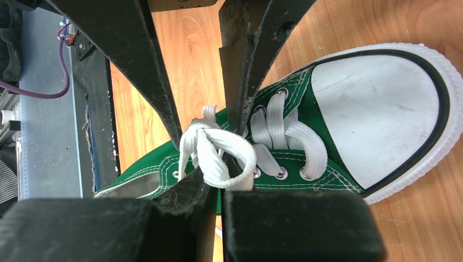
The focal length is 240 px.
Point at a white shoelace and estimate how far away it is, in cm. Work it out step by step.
Pixel: (278, 133)
Endpoints: (180, 152), (314, 131)
Size in the image = √((314 − 180)² + (152 − 131)²) = 136 px
Actual size ≈ 7.4 cm
Distance = focal length × actual size ÷ size in the image = 240 × 7.4 ÷ 136 = 13.1 cm
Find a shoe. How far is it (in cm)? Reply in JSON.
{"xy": [356, 123], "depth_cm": 11.5}
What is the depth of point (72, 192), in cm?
43.0
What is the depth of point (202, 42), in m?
0.24
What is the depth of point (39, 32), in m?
0.59
